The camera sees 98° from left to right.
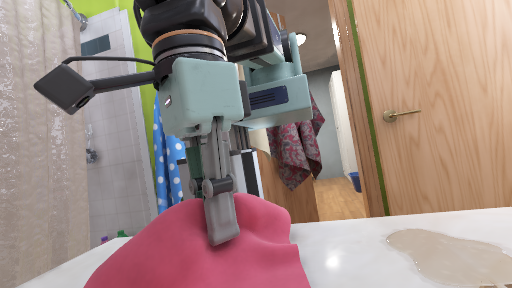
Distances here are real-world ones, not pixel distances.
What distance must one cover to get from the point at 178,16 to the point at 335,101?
4.34 meters

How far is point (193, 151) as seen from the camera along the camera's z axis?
8.40 inches

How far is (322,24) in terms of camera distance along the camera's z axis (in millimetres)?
3078

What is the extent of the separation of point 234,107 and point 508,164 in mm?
1304

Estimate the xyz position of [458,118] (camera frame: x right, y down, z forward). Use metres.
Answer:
(0.875, -0.110, 0.971)

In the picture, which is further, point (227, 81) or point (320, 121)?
point (320, 121)

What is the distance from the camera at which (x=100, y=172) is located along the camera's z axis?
1.55 m

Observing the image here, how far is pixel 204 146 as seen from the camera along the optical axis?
0.18 metres

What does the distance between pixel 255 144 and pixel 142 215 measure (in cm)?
88.3

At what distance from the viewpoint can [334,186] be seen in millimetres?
4099

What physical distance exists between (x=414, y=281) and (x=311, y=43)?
3956 millimetres

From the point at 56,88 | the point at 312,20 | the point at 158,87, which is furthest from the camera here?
the point at 312,20

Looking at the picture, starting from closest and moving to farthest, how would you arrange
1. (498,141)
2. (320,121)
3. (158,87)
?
(158,87)
(498,141)
(320,121)

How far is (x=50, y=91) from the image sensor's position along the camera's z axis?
14.1 centimetres

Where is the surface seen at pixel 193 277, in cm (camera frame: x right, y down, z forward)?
(-4.6, 9.8, 16.4)

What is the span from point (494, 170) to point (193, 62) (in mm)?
1314

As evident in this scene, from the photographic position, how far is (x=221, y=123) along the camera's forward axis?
181mm

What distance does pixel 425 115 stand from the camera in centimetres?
100.2

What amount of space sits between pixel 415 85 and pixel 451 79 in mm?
137

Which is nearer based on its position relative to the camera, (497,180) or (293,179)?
(497,180)

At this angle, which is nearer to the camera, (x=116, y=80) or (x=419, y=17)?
(x=116, y=80)

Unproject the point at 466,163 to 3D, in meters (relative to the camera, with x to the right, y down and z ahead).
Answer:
(0.906, 0.084, 0.967)

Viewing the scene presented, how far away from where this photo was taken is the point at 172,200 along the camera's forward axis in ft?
4.23
